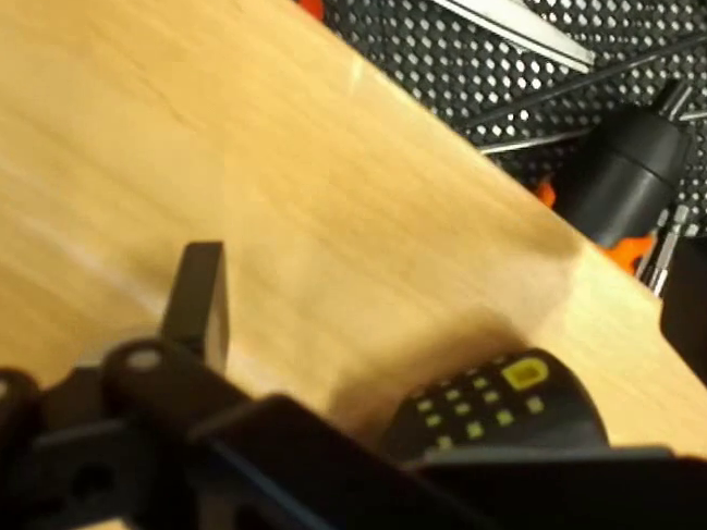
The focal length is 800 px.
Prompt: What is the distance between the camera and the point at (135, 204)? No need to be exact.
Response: approx. 16 cm

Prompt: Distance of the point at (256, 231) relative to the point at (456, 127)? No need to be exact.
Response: approx. 21 cm

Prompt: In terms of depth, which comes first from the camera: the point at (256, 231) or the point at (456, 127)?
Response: the point at (256, 231)

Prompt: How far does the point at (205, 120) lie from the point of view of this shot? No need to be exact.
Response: approx. 16 cm

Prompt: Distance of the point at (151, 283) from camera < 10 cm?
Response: no

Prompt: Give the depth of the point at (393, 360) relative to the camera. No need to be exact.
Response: approx. 18 cm

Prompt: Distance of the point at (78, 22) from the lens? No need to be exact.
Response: approx. 15 cm

